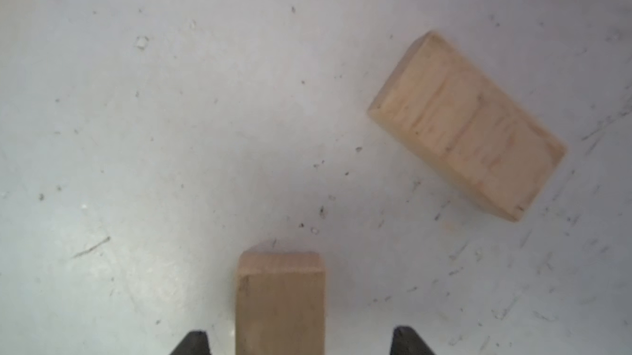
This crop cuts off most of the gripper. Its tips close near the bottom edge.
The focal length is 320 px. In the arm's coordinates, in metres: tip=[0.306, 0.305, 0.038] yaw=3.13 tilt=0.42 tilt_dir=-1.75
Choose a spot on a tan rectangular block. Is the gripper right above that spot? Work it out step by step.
Tan rectangular block: pixel (280, 291)
Going straight down, the gripper lands at: (299, 342)
Gap right in the picture ≈ -0.006 m
Gap up in the picture ≈ 0.016 m
Picture right, in the arm's axes = (cos(yaw), sin(yaw)) = (cos(3.13), sin(3.13)) = (-1.000, 0.012)
Picture up, in the arm's axes = (-sin(yaw), cos(yaw)) = (-0.012, -1.000)
Move = gap right * picture right + gap up * picture up = -0.006 * (-1.000, 0.012) + 0.016 * (-0.012, -1.000) = (0.006, -0.016) m
Target = tip + move = (0.306, 0.305) + (0.006, -0.016) = (0.312, 0.289) m
Distance to move = sqrt(0.006^2 + (-0.016)^2) = 0.017 m
Lined up (within 0.02 m)? 0.017 < 0.02, so yes
